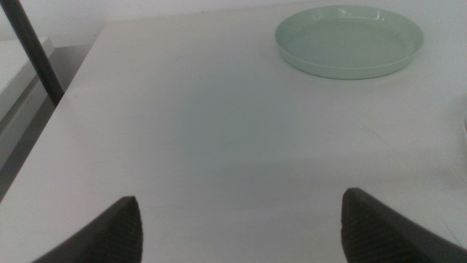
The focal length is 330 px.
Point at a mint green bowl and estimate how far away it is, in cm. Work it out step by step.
Pixel: (344, 42)
Endpoints: (277, 42), (422, 42)
Size in the image = 422 - 277 = 145 px
Actual size ≈ 17.9 cm
Distance from the camera = focal length * actual size / size in the image = 330 * 17.9 / 145 = 40.7 cm
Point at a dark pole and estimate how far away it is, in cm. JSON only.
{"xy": [38, 61], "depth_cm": 39.2}
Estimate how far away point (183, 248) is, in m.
0.235
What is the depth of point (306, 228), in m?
0.238
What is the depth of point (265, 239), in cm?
23.4
